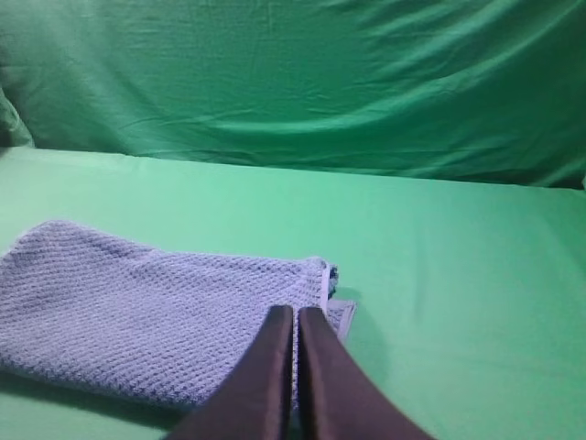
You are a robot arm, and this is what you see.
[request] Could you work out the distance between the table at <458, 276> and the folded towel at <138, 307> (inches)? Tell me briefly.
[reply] The distance is about 13.6 in.
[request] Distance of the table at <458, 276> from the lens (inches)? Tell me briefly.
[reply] The camera is 24.3 in from the table at <458, 276>.
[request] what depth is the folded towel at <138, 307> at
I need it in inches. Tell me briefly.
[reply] It's roughly 22.6 in from the lens.
